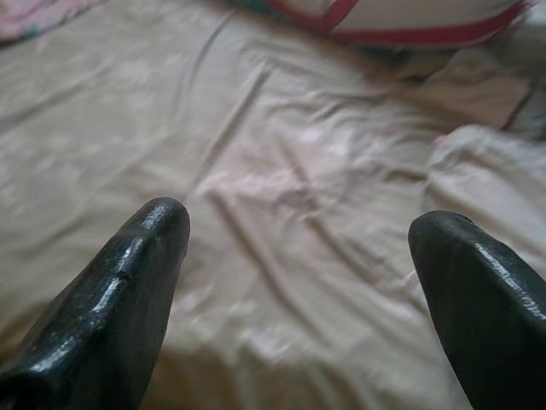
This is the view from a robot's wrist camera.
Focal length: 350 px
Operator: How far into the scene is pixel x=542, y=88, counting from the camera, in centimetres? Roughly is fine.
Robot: about 82 cm
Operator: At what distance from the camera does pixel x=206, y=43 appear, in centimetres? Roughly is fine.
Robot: about 82 cm
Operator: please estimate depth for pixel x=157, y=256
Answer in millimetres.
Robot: about 76 mm
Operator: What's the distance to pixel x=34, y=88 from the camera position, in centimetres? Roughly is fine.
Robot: about 61 cm
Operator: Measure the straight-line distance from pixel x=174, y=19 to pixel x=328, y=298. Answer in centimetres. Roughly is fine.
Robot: about 81 cm
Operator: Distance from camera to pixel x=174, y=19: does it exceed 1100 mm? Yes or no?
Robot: no
